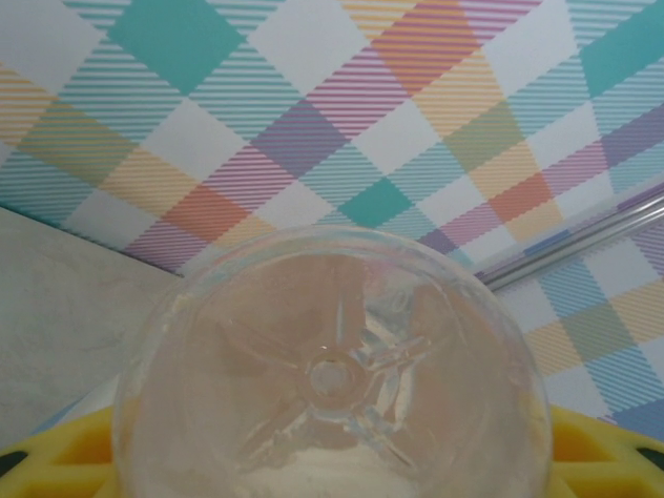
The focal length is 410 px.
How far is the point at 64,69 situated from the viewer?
379 millimetres

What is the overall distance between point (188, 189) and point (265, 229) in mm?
133

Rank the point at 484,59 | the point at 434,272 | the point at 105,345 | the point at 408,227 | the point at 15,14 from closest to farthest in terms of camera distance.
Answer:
the point at 434,272
the point at 15,14
the point at 484,59
the point at 105,345
the point at 408,227

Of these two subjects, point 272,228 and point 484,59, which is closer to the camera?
point 484,59

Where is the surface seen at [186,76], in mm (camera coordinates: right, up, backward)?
(-145, 172, -407)

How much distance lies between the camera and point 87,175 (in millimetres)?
478

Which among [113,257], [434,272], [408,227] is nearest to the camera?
[434,272]

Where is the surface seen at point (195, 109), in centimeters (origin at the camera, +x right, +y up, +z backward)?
(-14.6, 14.9, -43.9)

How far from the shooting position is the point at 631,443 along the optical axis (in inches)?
2.57

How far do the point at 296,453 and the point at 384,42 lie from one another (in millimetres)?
435

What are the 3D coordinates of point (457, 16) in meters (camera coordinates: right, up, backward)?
(0.126, 0.233, -0.412)

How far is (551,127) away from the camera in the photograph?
561 millimetres

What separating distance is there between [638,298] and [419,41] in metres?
0.618

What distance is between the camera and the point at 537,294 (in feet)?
2.706

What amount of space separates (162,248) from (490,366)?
0.603 m

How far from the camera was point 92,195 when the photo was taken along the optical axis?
50.2 cm

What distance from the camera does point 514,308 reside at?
84.1 centimetres

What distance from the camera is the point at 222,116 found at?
45.1cm

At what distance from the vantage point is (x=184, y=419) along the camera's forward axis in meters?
0.062

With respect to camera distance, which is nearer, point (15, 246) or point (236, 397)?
point (236, 397)

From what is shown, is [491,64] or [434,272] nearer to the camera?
[434,272]

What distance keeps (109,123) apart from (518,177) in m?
0.559

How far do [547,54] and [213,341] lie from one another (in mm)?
534
